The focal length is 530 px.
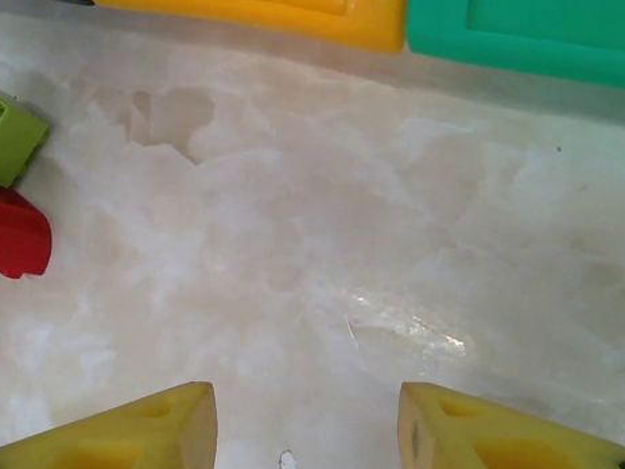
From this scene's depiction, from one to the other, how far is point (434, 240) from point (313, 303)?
0.041 meters

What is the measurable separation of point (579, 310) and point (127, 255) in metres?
0.148

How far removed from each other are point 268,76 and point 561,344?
0.415ft

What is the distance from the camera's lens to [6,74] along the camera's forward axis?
0.238m

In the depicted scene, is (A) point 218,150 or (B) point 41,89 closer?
(A) point 218,150

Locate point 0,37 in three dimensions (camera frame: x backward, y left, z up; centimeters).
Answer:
(-24.5, 14.9, 9.4)

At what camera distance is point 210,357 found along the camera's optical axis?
0.173m

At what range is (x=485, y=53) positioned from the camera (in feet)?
0.426

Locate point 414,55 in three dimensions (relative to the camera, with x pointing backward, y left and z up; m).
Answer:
(-0.169, -0.033, 0.058)

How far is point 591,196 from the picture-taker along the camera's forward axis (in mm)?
143

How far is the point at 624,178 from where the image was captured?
0.463 ft

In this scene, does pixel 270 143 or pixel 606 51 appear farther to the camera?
pixel 270 143

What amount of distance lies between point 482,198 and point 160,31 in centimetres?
14.3

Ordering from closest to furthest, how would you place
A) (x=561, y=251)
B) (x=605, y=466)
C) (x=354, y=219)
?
(x=605, y=466), (x=561, y=251), (x=354, y=219)

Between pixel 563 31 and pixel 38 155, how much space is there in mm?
201

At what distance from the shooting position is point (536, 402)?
0.139 metres

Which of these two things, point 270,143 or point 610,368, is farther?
point 270,143

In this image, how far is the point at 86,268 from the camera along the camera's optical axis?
7.81 inches

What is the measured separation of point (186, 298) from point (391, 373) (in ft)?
0.240

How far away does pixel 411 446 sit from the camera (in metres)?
0.087

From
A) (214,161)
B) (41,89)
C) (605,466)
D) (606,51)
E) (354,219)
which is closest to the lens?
(605,466)

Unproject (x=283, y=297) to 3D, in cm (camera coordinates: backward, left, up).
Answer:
(-16.9, 0.9, -2.0)

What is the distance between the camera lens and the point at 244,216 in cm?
17.9
